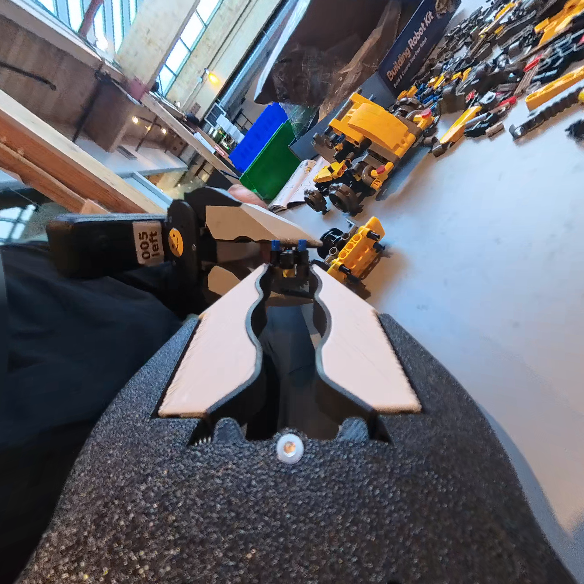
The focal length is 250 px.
### Depth estimate for the dark box near 411,57, please. Report lengths in cm. Roughly is fine.
39

### Distance from camera: which is greater, point 517,345 or point 145,27?
point 145,27

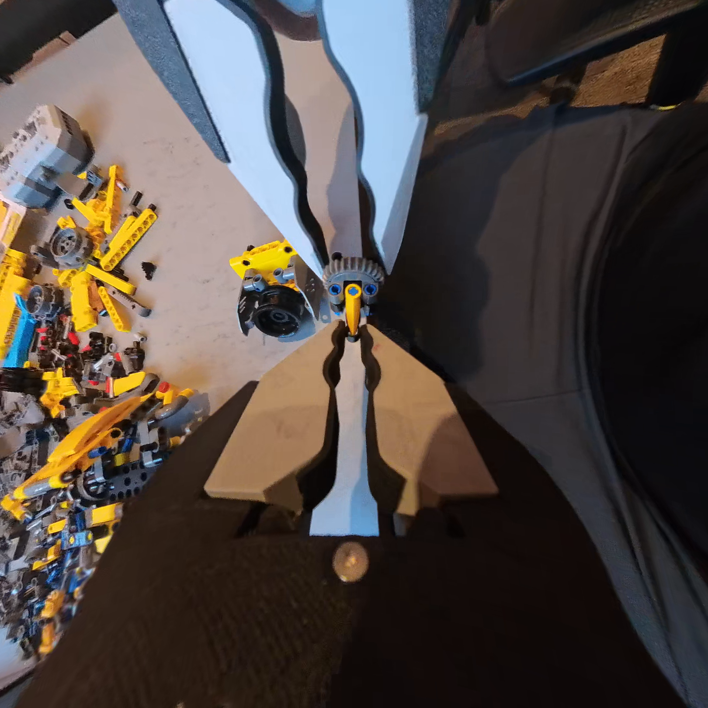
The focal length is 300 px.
### Depth estimate for the grey gear near 353,270, please. Report lengths in cm. Roughly is fine.
13

### Distance from camera: which is greater, point 250,59 or point 501,420?
point 501,420

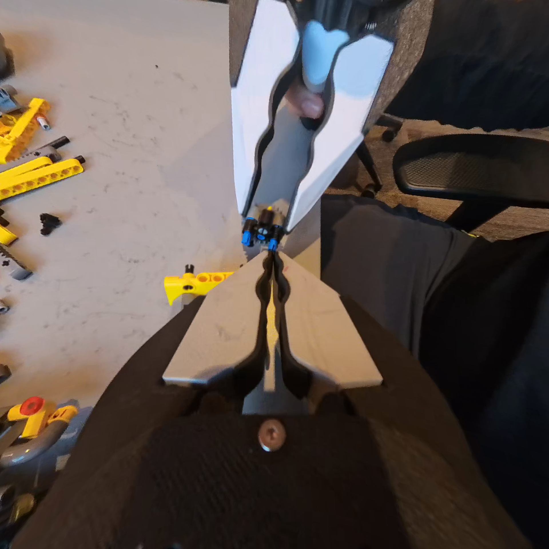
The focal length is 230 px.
### Depth estimate for the yellow beam near 197,282, please. Report lengths in cm. Roughly is fine.
13

### Distance from camera: which is greater, point 445,97 or point 271,125?
point 445,97

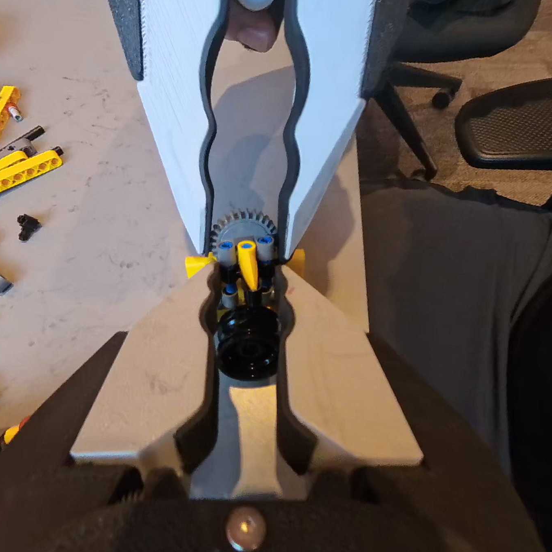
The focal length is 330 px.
### Depth estimate for point 382,320, please. Report lengths in cm. Roughly is fine.
27

### Distance from camera: which is greater, the table near 95,246 or the wheel near 247,343?
table

